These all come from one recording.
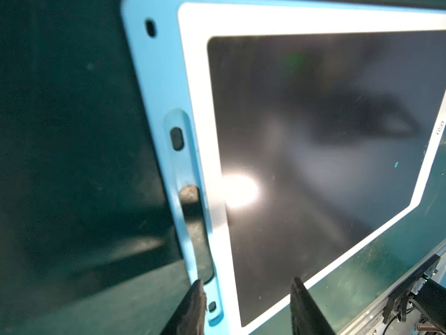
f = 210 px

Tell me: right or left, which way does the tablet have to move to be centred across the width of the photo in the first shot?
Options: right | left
left
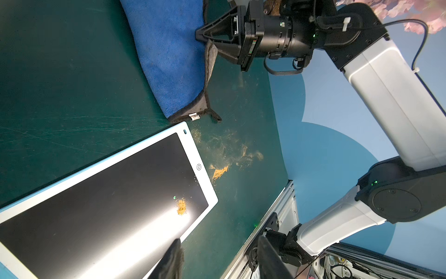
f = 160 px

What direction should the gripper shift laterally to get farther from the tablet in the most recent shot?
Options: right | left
right
